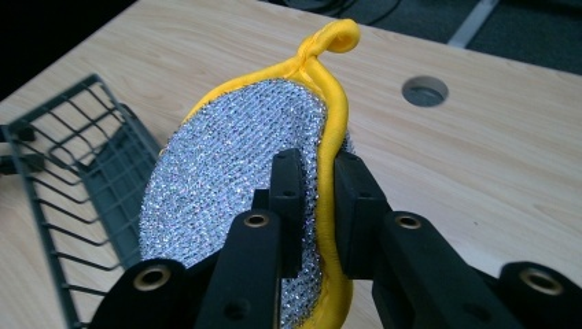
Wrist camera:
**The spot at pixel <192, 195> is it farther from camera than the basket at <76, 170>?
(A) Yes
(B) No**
B

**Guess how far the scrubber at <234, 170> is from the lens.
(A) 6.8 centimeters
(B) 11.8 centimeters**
B

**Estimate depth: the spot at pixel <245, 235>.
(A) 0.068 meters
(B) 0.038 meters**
A

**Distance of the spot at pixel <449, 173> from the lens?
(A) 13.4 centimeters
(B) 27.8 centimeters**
B

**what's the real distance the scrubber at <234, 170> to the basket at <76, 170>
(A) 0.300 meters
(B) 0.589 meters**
A

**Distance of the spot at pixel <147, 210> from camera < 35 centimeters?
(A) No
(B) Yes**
B

